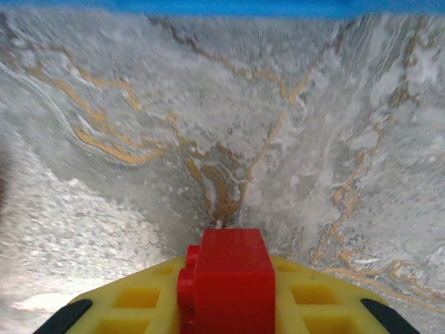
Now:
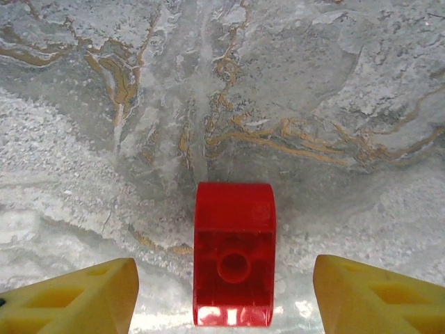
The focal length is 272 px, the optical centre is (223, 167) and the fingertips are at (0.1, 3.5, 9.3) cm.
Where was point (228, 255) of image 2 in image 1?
out of view
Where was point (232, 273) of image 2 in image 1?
out of view
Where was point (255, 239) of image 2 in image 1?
out of view
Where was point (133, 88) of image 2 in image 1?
[236, 205]
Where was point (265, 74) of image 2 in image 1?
[385, 210]
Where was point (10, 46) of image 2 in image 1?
[99, 136]
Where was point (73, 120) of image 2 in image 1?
[160, 231]
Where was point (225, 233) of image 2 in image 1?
out of view
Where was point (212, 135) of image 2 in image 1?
[315, 268]
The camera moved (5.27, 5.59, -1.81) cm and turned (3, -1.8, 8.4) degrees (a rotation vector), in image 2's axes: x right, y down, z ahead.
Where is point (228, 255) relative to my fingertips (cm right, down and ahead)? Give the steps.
In image 1: out of view, so can't triangulate
Depth by eye ≈ 9.7 cm
Right of the camera = (x − centre x) × depth / focal length = (228 − 223) × 9.7 / 272 = 0.2 cm
Down from the camera = (y − centre y) × depth / focal length = (255 − 167) × 9.7 / 272 = 3.1 cm
From the fingertips = (right, down, depth) − fingertips = (0.2, 3.1, 9.7) − (0.1, 3.5, 9.3) = (0.1, -0.4, 0.4) cm
Between the fingers? maybe
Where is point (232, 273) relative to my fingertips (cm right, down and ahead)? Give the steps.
In image 1: out of view, so can't triangulate
Depth by eye ≈ 9.8 cm
Right of the camera = (x − centre x) × depth / focal length = (232 − 223) × 9.8 / 272 = 0.3 cm
Down from the camera = (y − centre y) × depth / focal length = (273 − 167) × 9.8 / 272 = 3.8 cm
From the fingertips = (right, down, depth) − fingertips = (0.3, 3.8, 9.8) − (0.1, 3.5, 9.3) = (0.2, 0.3, 0.5) cm
Between the fingers? yes
